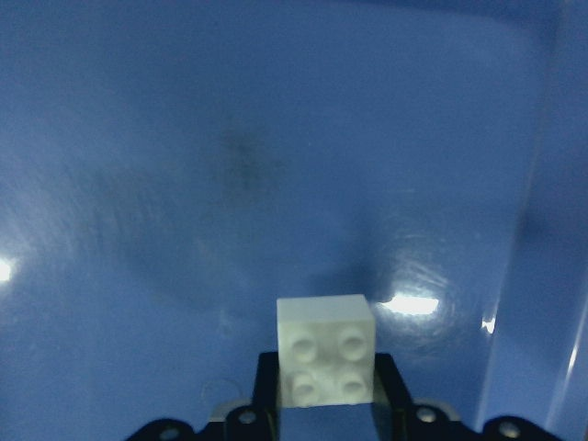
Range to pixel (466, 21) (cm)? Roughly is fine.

14cm

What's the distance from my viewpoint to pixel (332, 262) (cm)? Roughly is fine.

16cm

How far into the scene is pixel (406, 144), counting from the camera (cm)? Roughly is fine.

15cm

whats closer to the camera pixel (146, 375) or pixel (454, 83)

pixel (454, 83)

